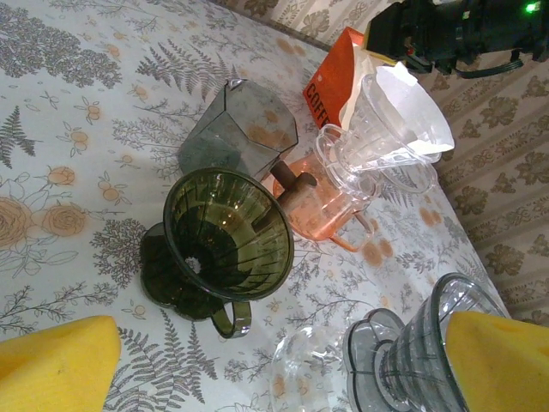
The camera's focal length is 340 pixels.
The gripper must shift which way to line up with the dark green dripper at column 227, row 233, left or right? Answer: left
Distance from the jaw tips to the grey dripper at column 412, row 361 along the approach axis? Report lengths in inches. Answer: about 2.6 inches
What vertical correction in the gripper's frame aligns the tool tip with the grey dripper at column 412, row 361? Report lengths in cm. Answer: down 9.6 centimeters
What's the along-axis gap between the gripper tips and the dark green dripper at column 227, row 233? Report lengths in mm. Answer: about 185 millimeters
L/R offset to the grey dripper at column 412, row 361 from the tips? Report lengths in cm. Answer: right 7.7 centimeters
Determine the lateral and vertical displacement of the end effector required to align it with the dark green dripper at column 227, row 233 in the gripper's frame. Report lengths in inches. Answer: left 1.8 inches, then down 3.0 inches
